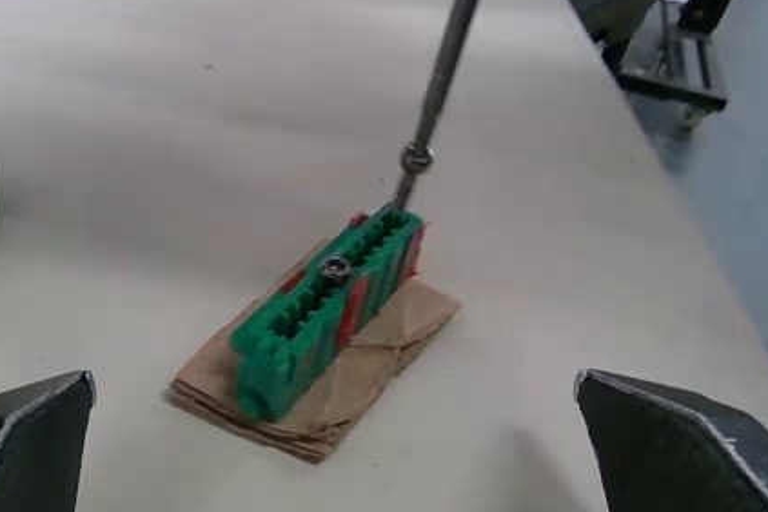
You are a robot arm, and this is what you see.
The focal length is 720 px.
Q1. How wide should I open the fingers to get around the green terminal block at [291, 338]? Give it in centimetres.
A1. 1.4 centimetres.

